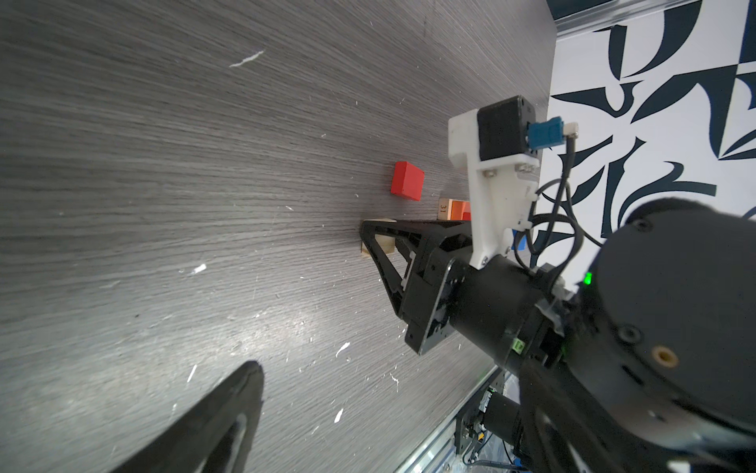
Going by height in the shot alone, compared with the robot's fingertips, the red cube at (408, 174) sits higher.
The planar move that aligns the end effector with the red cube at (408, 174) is 2 centimetres to the right and 2 centimetres up.
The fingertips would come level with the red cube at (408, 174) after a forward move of 18 centimetres.
